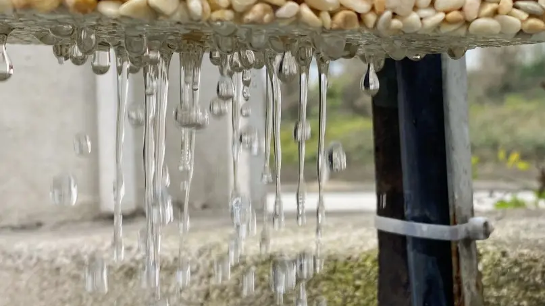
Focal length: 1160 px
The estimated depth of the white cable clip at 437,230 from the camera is 54 cm.
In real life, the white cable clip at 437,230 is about 6 cm long.
